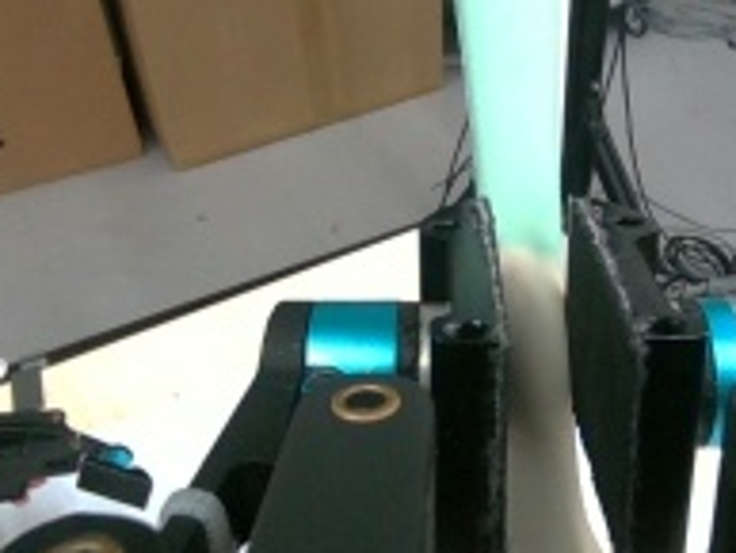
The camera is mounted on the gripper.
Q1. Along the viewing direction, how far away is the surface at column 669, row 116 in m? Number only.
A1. 1.98

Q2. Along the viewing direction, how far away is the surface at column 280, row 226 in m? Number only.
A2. 1.77

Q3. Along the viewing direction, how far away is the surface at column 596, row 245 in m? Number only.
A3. 0.09

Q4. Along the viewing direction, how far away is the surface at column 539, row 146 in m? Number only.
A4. 0.12

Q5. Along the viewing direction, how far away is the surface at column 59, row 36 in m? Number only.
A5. 1.78

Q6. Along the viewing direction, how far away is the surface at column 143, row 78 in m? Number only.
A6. 1.84

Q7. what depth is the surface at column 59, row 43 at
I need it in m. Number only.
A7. 1.79

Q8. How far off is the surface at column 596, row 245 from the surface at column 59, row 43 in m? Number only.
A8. 1.89

